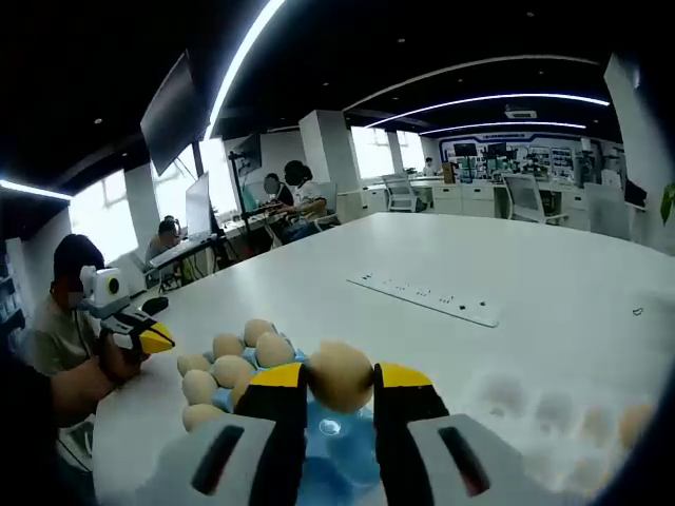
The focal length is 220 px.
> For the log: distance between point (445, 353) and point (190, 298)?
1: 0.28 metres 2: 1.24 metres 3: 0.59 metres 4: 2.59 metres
3
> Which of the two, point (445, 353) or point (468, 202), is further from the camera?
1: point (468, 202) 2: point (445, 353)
1
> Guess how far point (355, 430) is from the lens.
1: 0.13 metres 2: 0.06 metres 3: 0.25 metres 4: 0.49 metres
1
